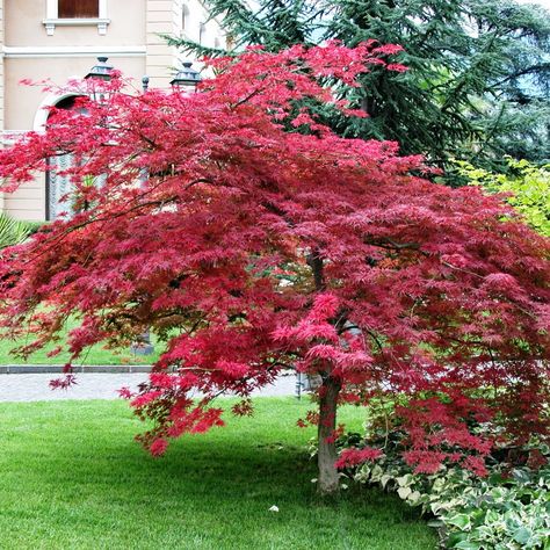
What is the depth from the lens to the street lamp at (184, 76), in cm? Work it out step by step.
Edges: (191, 62), (175, 88)
Physical size parallel to the image plane ≈ 27.7 cm
Size in pixels = √((191 − 175)² + (88 − 62)²) = 31 px
Focal length ≈ 880 px
Depth = focal length × physical size / size in pixels = 880 × 27.7 / 31 = 786.3 cm
